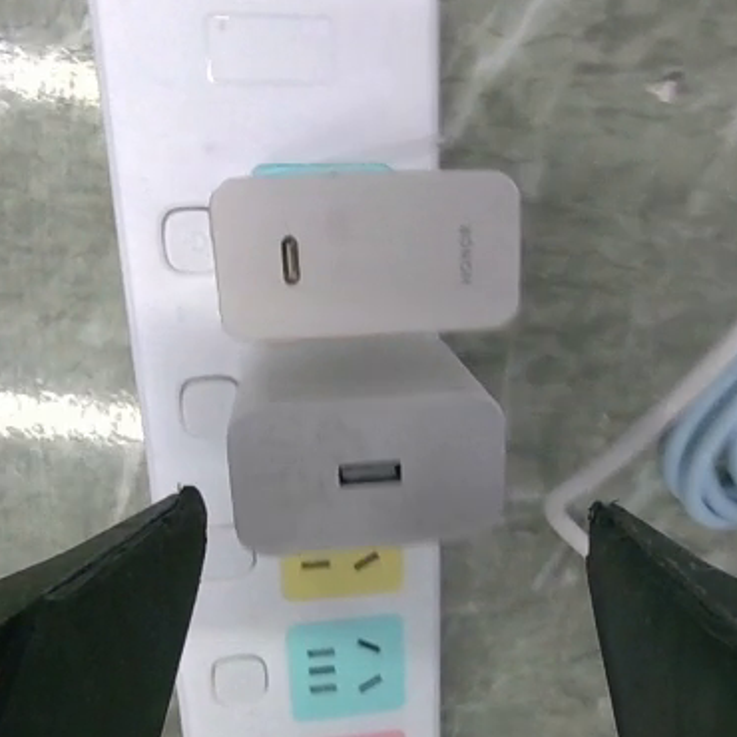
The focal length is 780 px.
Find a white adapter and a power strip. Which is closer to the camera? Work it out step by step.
White adapter: at (363, 439), depth ≈ 15.0 cm
Power strip: at (240, 68), depth ≈ 18.6 cm
Depths: 15.0 < 18.6
Answer: white adapter
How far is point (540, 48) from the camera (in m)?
0.215
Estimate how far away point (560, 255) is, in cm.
23.5
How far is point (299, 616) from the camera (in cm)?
22.3
